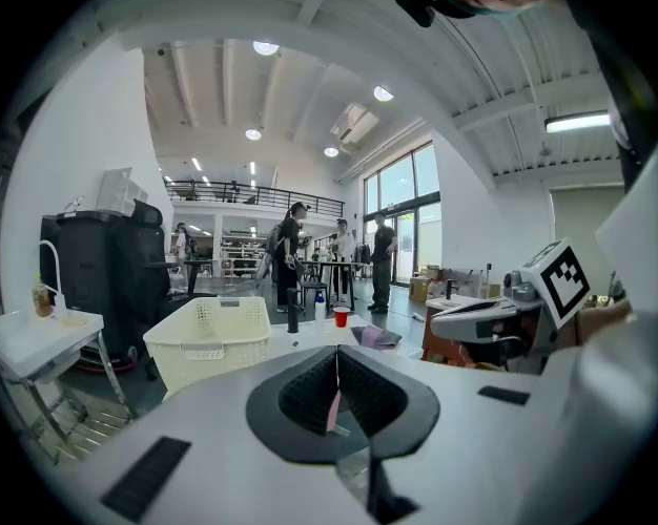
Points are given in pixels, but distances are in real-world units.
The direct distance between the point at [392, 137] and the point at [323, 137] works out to 285.6 cm.
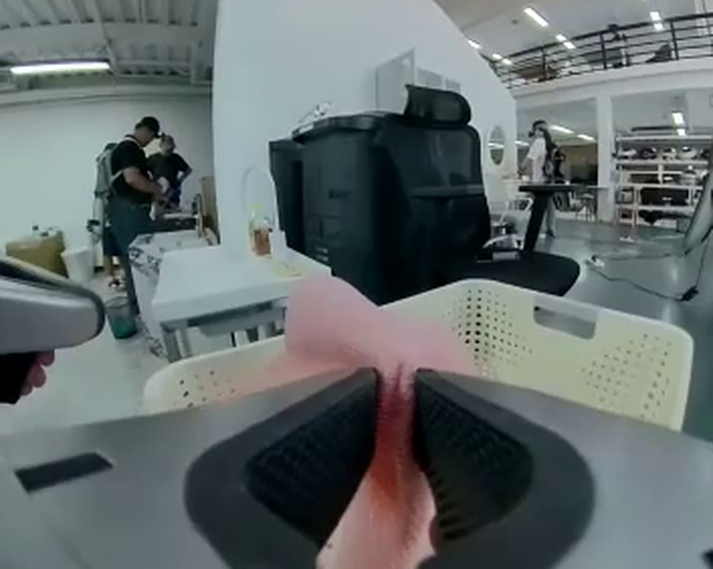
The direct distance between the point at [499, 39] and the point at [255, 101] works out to 717.8 cm.
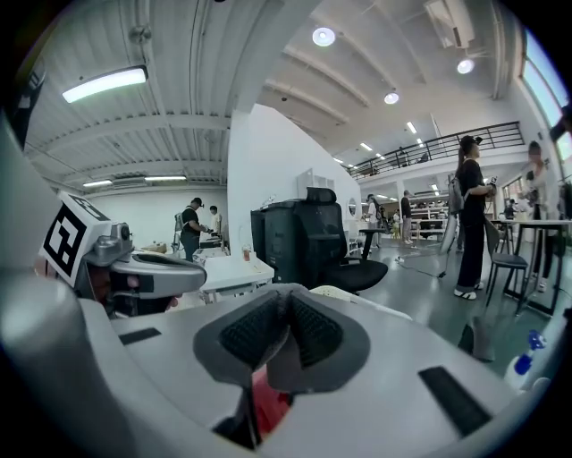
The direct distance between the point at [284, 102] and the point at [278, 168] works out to 432.0 cm.
